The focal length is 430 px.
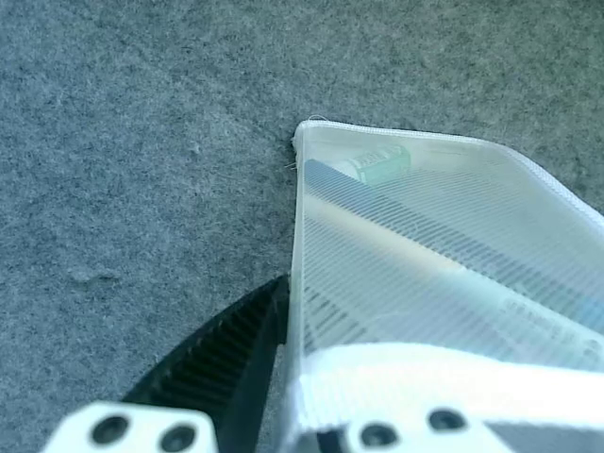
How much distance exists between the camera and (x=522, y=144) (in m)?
0.26

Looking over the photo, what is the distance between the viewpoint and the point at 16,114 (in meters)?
0.26

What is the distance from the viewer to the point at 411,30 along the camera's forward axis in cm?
26.1

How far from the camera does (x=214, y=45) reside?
0.26 metres

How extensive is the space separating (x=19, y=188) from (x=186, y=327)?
0.13 metres

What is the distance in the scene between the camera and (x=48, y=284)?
26.3cm

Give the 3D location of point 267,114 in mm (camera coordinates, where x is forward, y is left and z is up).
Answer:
(261, 20, 68)

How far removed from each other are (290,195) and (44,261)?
15.6 cm

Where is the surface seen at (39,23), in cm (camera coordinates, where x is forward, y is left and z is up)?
(26.1, 16.0, 12.4)

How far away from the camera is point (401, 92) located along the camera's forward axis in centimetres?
26.1

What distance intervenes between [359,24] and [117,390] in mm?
269

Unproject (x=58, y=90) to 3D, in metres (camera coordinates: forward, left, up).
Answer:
(0.261, 0.148, 0.082)

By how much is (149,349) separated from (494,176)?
0.764 feet

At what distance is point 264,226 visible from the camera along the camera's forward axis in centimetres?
26.2

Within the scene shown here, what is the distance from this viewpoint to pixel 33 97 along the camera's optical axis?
261mm

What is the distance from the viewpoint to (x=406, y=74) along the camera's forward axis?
0.857 ft

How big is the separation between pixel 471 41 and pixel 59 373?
1.060 feet
